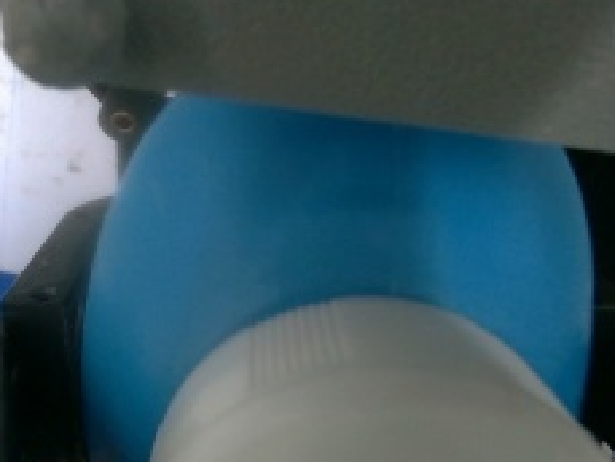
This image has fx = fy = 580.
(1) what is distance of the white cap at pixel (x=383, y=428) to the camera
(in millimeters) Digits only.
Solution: 48
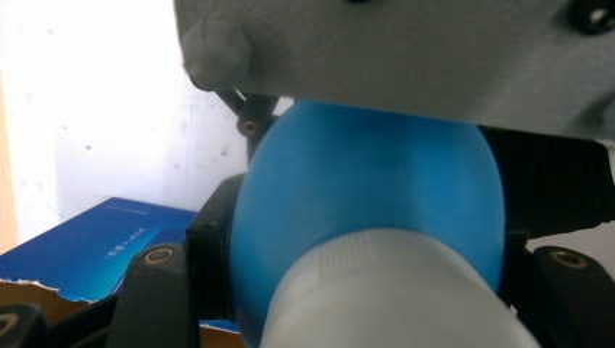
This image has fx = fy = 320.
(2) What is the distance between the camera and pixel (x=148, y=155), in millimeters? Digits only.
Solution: 352
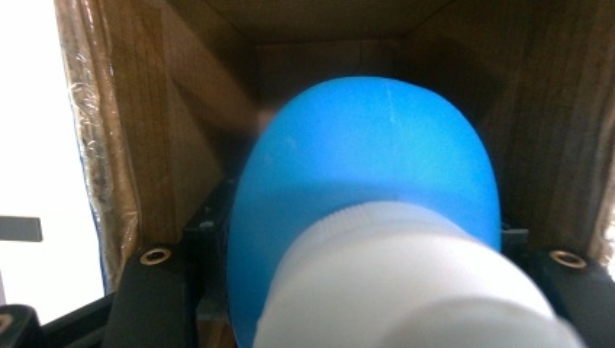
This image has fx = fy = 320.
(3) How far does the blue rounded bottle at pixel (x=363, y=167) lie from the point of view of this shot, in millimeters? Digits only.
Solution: 75
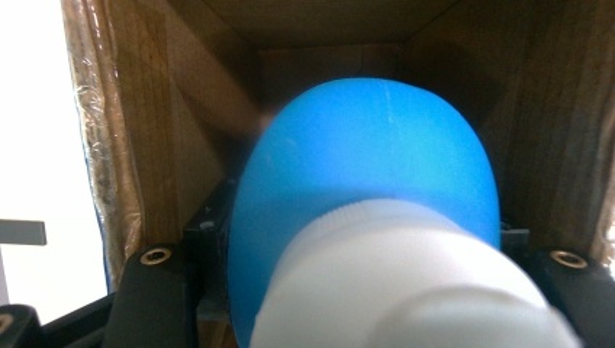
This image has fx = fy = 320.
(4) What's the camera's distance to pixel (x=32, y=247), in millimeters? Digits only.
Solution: 244
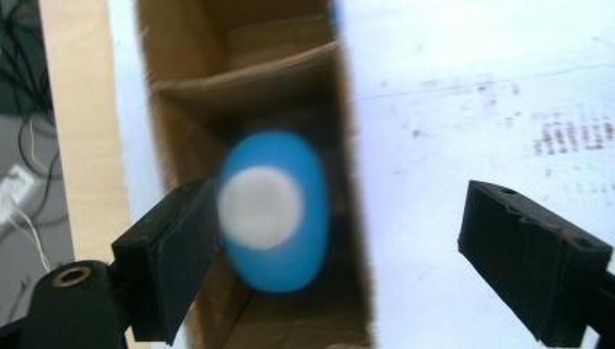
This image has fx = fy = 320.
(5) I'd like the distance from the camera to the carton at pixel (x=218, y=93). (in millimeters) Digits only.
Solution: 179
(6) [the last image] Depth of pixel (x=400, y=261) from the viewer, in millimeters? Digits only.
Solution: 314
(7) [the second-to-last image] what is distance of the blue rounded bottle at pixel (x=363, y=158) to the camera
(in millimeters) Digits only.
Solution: 75
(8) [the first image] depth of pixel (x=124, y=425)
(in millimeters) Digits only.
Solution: 72
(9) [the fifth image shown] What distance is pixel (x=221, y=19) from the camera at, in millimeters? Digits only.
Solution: 293
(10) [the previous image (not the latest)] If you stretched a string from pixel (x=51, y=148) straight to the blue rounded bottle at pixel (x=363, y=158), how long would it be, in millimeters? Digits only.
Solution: 253
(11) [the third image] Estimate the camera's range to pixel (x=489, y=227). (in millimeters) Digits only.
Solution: 85
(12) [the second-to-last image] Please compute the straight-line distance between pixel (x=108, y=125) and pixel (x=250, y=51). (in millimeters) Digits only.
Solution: 123
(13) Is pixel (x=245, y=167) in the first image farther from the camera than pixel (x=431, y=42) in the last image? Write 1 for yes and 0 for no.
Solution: 0
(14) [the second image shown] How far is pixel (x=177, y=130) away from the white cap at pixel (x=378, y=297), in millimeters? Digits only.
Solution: 338
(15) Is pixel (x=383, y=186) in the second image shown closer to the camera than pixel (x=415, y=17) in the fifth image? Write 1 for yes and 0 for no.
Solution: 1
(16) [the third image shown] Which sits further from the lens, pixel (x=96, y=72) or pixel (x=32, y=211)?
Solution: pixel (x=32, y=211)
